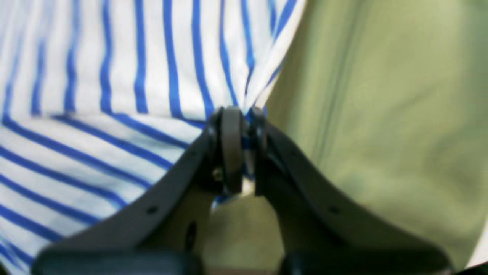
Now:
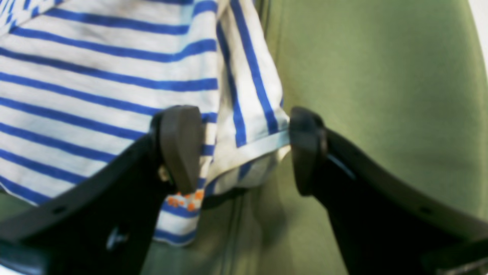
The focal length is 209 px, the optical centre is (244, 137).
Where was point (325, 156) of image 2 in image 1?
on the gripper
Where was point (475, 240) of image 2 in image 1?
on the gripper
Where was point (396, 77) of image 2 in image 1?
out of view
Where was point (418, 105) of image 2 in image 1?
out of view
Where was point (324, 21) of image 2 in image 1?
out of view
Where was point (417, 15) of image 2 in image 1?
out of view
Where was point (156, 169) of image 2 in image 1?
on the gripper
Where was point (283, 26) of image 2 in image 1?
out of view
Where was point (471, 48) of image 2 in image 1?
out of view
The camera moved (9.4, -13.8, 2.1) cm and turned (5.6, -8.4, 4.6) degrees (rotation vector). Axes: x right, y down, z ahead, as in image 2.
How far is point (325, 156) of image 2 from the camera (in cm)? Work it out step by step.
Same point in image 1: it moves with the camera, so can't triangulate
Depth: about 7.8 cm
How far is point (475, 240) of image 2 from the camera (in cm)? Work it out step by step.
Same point in image 1: it moves with the camera, so can't triangulate
Depth: about 4.0 cm
